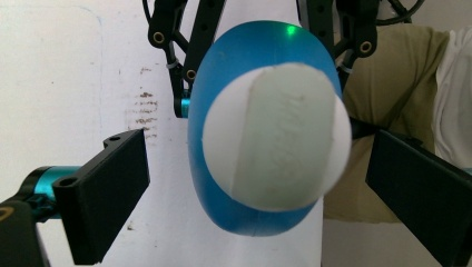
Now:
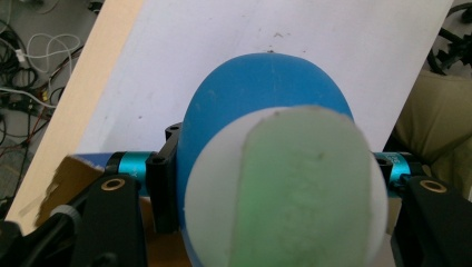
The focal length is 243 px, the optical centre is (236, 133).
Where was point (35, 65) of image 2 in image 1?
out of view
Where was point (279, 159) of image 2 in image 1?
moved
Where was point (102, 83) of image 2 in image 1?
out of view
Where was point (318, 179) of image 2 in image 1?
moved
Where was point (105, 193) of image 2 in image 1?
on the gripper
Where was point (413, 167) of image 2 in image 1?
on the gripper
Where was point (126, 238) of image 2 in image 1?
on the gripper
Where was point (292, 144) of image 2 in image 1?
moved
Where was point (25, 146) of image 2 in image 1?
out of view
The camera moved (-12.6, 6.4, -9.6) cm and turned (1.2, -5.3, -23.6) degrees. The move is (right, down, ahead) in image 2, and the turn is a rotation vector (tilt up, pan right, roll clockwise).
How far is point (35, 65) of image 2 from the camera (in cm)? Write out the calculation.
Match in image 1: out of view, so can't triangulate
Depth ≈ 124.1 cm
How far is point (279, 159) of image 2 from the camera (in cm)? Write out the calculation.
Match in image 1: it moved, so can't triangulate
Depth ≈ 6.2 cm
